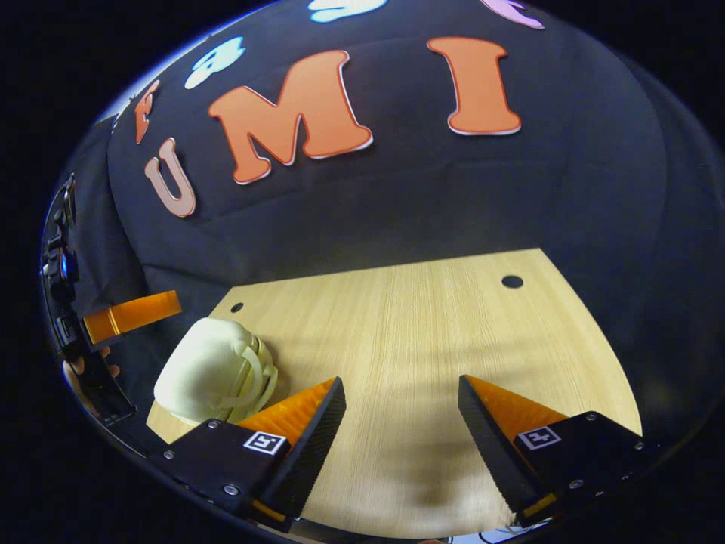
Input: i need the depth for the desk seen at [423, 340]
Answer in inches. Digits only.
Output: 17.7
Input: How far is the point at [522, 344] from me, looking through this camera? Answer in inches. Digits only.
Output: 14.0
Input: closer one? the point at [391, 414] / the point at [362, 161]
Output: point at [391, 414]
Input: Is the point at [558, 130] more in the foreground than the point at [546, 384]?
Output: No.
Input: What is the distance between the camera and the point at [562, 314]? Answer in inches. Digits only.
Output: 14.6
Input: the camera and the point at [414, 400] less than 6 inches apart?
Output: No.
Input: Give the 3D distance separating the point at [546, 384] and the desk seen at [423, 340]. Answer in inches. Digits only.
Output: 10.2
